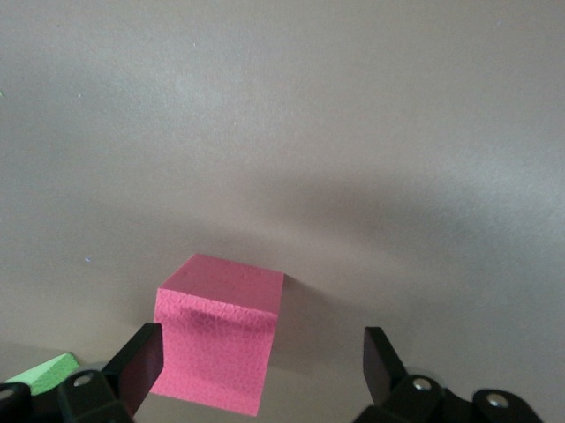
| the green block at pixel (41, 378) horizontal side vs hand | left |
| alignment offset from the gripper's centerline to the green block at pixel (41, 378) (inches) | left: 5.8; down: 1.9 |
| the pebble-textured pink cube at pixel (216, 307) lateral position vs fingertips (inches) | left: 0.9 |
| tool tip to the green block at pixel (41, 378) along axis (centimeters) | 5.0 |
